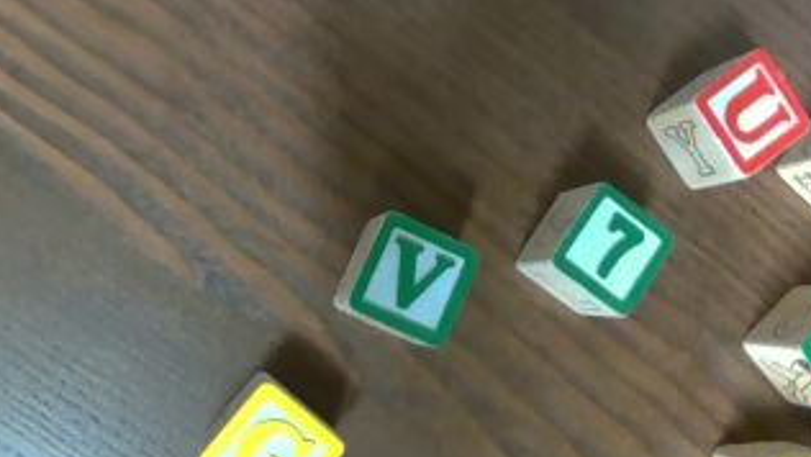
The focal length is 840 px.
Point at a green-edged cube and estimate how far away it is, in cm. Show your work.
Pixel: (596, 250)
Endpoints: (548, 216), (647, 288)
Size in the image = √((647 - 548)² + (288 - 216)²) = 122 px
True size ≈ 3.7 cm
Distance from the camera = focal length × true size / size in the image = 840 × 3.7 / 122 = 25.5 cm
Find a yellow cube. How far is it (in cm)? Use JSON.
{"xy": [273, 455], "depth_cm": 22.8}
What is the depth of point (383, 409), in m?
0.26
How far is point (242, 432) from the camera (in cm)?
22.7
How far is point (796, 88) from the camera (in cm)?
28.8
